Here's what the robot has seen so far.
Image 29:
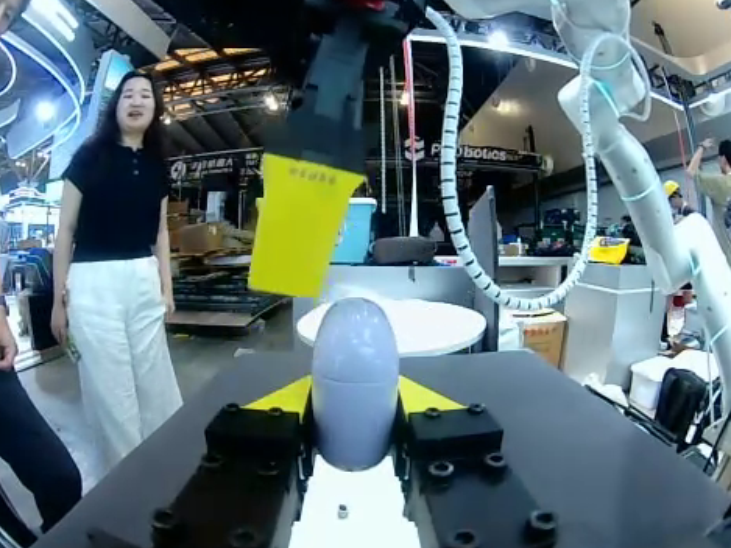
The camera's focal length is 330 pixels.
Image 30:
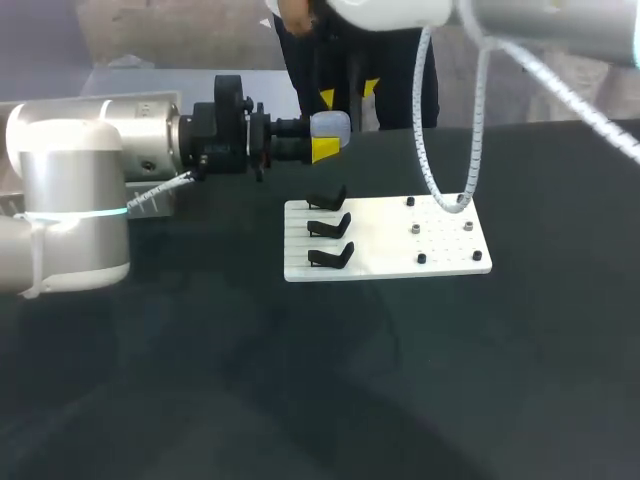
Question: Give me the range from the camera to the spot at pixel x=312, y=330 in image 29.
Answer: 1008 mm

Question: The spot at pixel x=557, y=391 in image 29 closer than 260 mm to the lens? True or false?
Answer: false

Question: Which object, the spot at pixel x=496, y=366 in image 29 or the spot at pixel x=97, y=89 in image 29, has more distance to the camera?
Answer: the spot at pixel x=97, y=89 in image 29

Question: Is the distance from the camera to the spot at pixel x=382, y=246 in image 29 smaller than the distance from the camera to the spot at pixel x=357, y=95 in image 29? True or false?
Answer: false

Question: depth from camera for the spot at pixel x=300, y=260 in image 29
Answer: 97 mm

